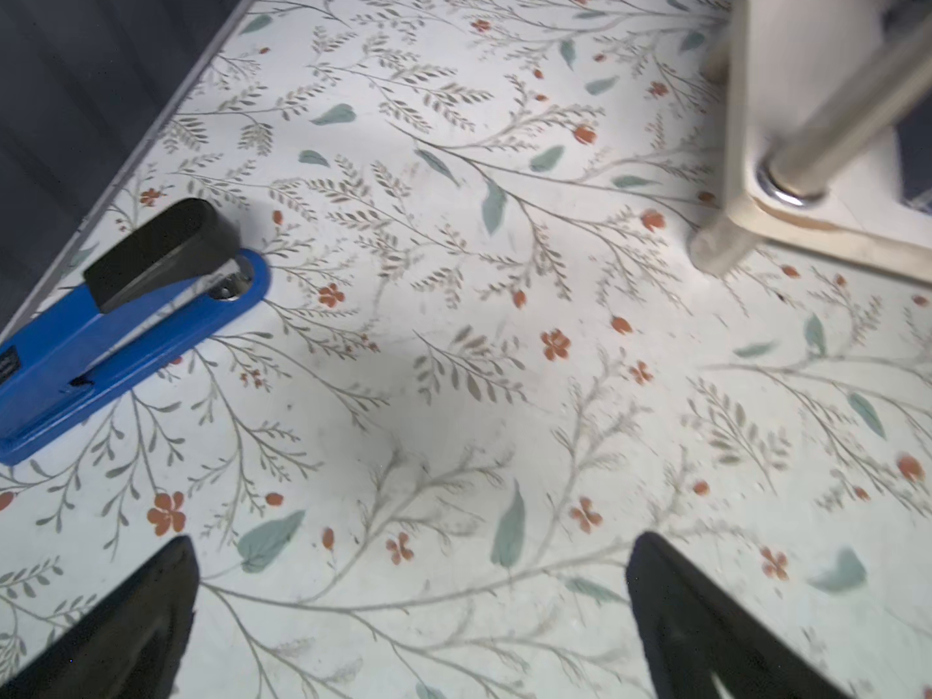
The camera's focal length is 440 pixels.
left or right the blue stapler at <104, 329> - left
distance from camera to the blue stapler at <104, 329> - 20 centimeters
